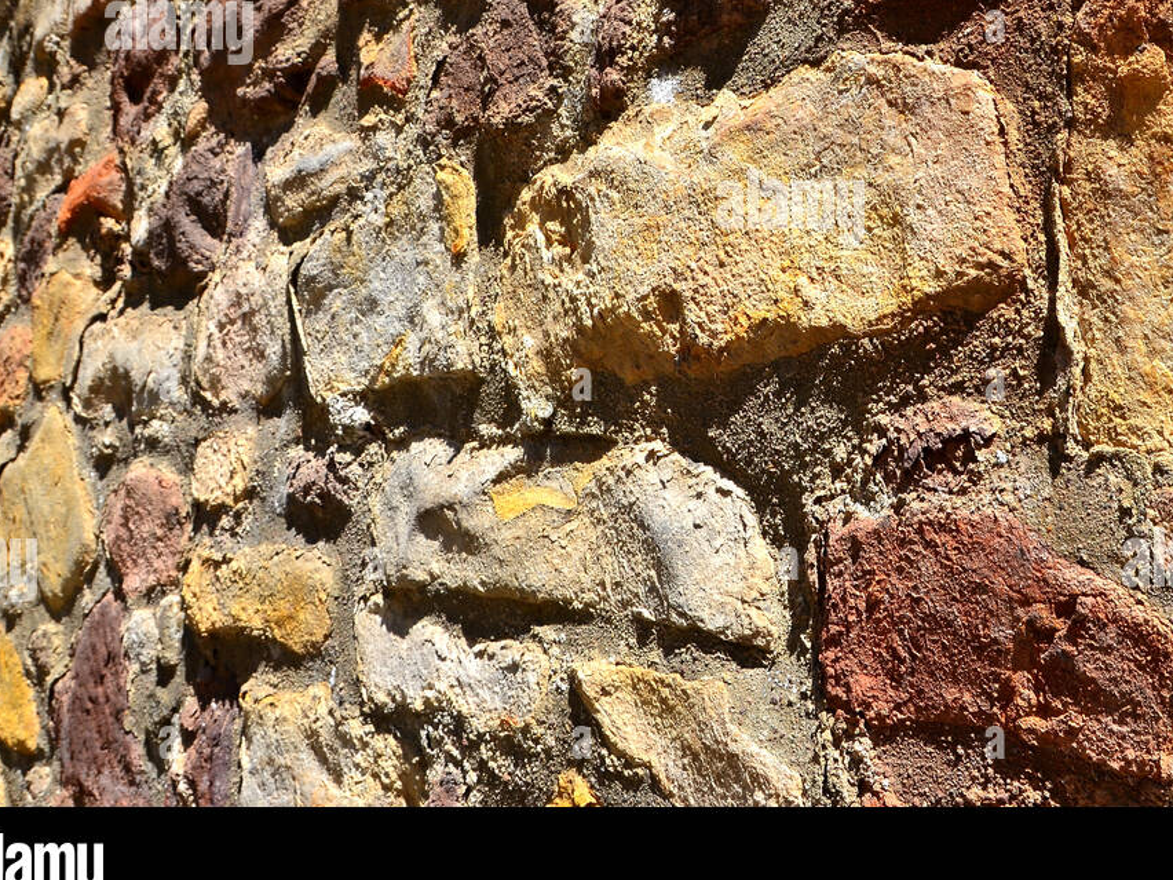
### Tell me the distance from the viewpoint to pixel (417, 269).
102 centimeters

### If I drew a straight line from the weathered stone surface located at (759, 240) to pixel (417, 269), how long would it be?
28 centimeters

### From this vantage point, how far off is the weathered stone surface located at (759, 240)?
81 centimeters

